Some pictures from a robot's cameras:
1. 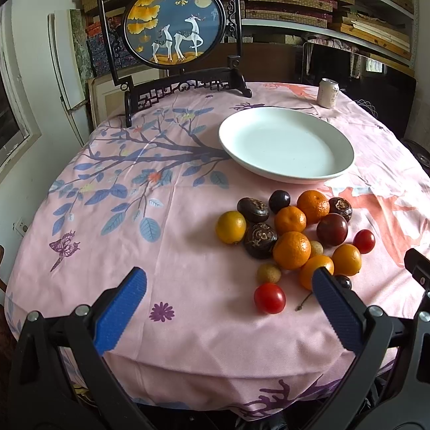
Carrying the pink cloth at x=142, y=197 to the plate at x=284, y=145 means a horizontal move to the right in the frame.
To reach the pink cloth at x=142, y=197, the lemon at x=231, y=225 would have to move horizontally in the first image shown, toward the left.
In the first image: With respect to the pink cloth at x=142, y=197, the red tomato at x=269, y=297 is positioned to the right in the frame.
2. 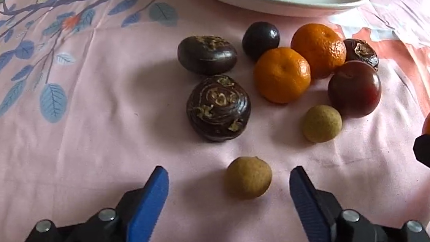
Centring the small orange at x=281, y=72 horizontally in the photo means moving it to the left.
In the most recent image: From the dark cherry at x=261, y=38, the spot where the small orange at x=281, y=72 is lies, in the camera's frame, 0.4 inches right, 1.1 inches down and 0.7 inches back.
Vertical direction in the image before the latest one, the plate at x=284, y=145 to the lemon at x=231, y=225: down.
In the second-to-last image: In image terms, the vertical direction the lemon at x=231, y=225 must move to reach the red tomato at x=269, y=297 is down.
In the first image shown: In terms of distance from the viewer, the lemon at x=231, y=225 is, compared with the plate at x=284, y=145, closer.
